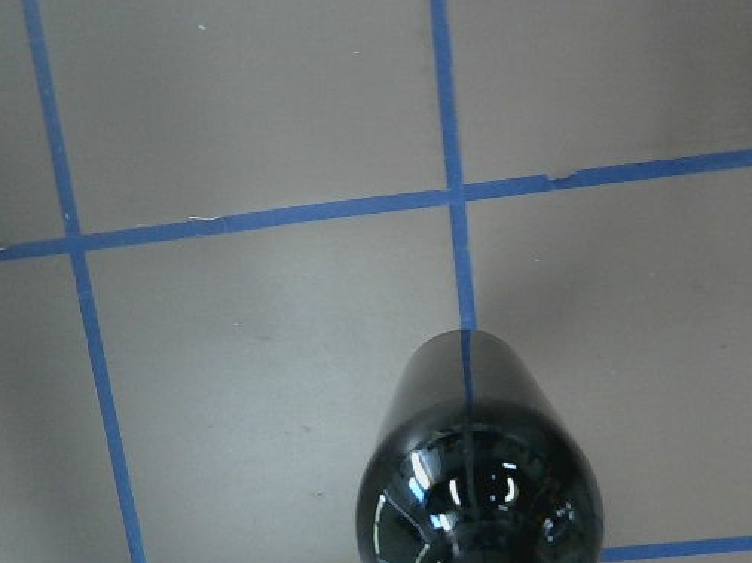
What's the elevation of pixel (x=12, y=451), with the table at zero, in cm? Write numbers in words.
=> Zero centimetres.
